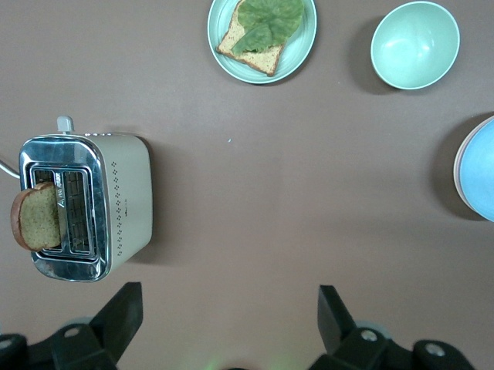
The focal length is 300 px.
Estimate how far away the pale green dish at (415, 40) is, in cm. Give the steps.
Actual span ~ 13.4 cm
Edge pixels: (371, 45), (458, 45)
Span in pixels = 458 - 371 = 87 px
Distance = focal length * actual span / span in pixels = 300 * 13.4 / 87 = 46.2 cm
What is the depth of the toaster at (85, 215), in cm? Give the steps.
Actual span ~ 24.7 cm
Edge pixels: (85, 134), (85, 280)
Span in pixels = 280 - 134 = 146 px
Distance = focal length * actual span / span in pixels = 300 * 24.7 / 146 = 50.8 cm
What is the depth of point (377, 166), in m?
0.57
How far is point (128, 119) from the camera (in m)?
0.62
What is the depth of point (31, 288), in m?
0.74
